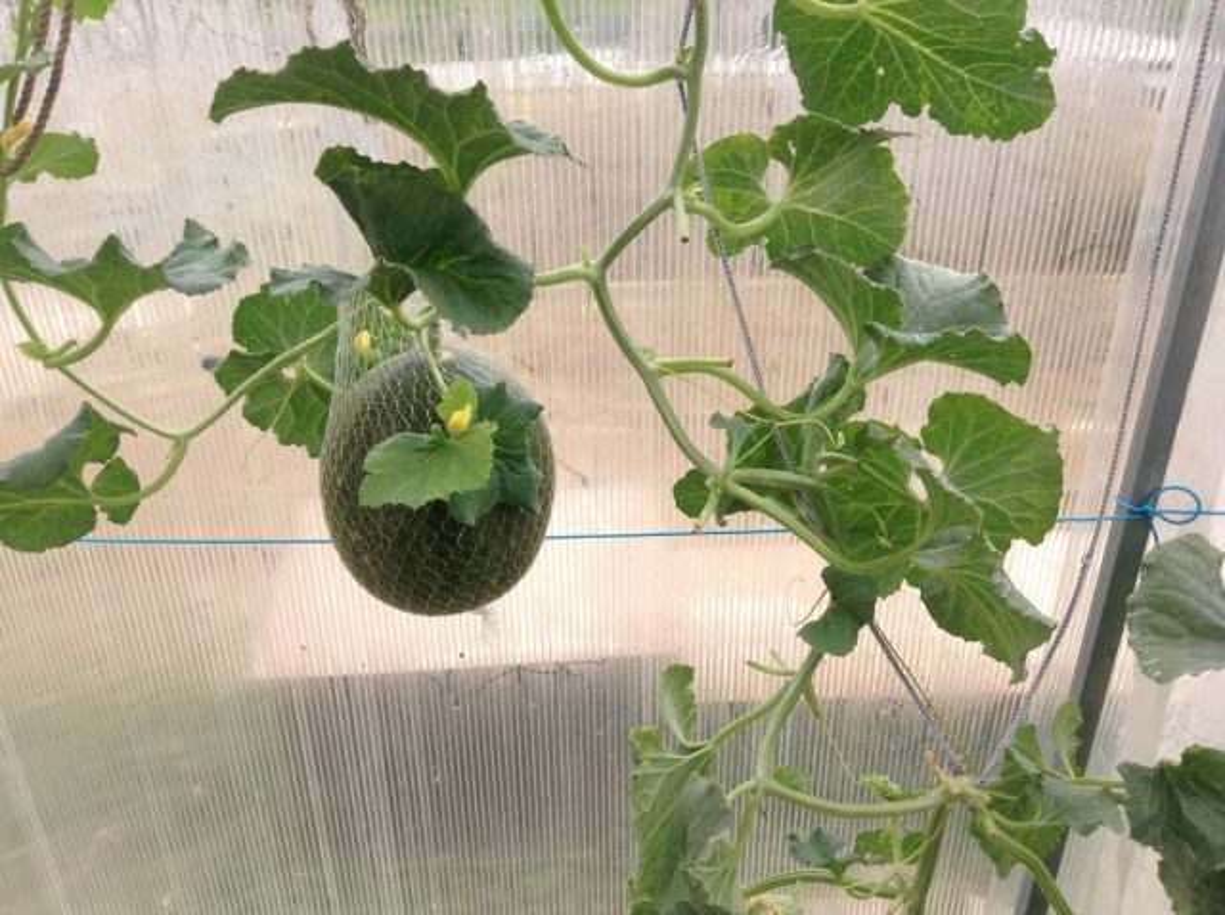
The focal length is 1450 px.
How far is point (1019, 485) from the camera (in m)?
0.991
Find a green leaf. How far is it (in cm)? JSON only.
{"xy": [397, 108], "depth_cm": 82.7}
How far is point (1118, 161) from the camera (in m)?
1.281
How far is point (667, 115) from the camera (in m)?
1.266
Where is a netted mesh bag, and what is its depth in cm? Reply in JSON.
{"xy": [427, 531], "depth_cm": 92.9}
